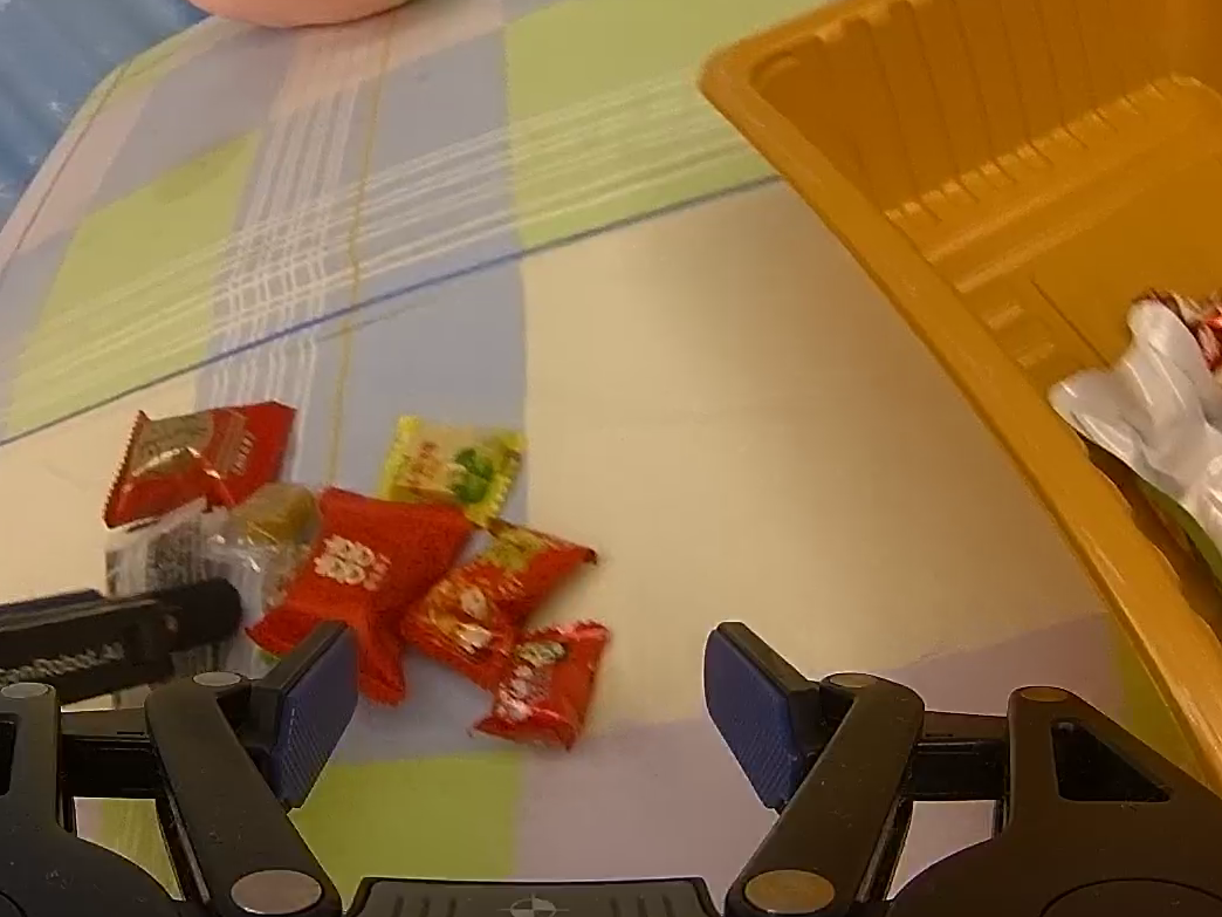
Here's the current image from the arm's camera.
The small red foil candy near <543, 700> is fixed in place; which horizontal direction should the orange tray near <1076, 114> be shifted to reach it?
left
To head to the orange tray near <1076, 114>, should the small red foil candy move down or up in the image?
up
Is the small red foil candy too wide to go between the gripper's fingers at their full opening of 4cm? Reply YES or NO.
NO
